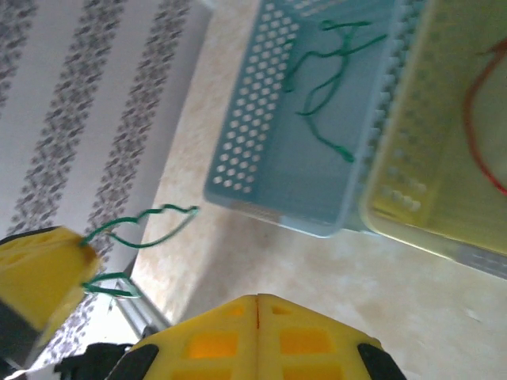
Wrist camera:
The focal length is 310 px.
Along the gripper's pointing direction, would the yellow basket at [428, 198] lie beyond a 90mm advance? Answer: yes
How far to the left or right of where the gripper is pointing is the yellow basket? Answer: right 146mm
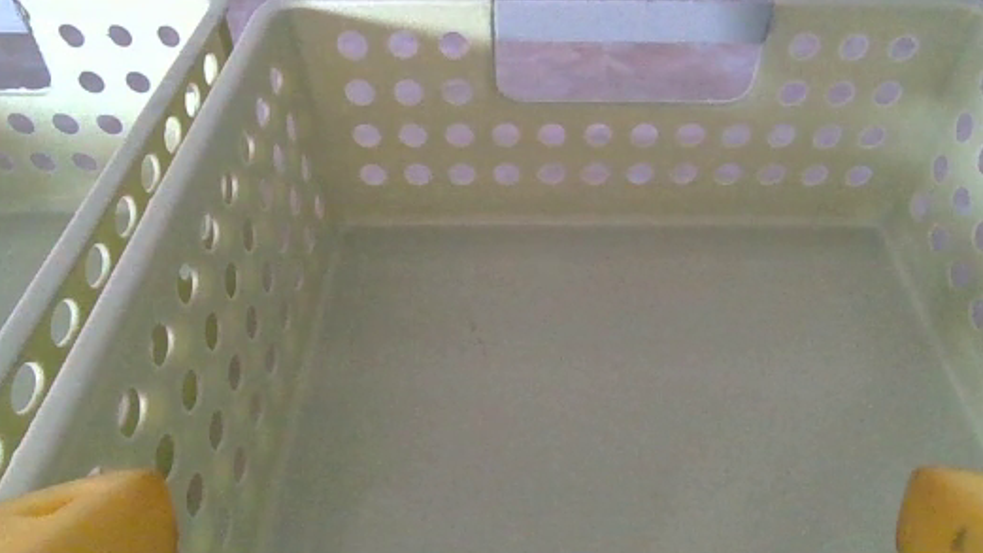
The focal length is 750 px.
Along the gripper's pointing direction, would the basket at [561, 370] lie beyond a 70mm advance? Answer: yes
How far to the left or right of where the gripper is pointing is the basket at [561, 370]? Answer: right 8mm
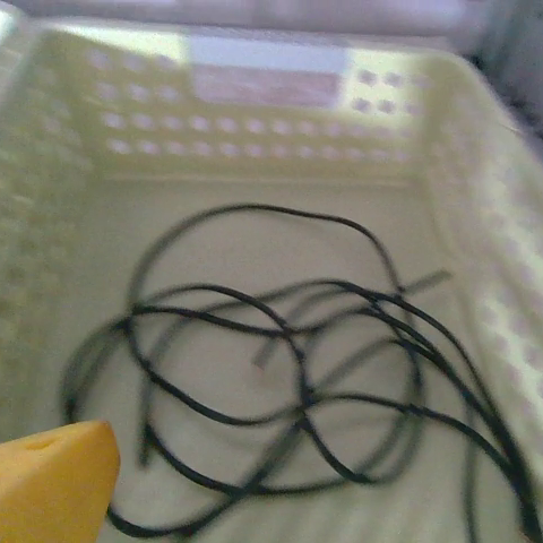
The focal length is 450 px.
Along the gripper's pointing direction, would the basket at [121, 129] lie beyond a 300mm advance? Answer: no
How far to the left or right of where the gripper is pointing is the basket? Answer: left 112mm
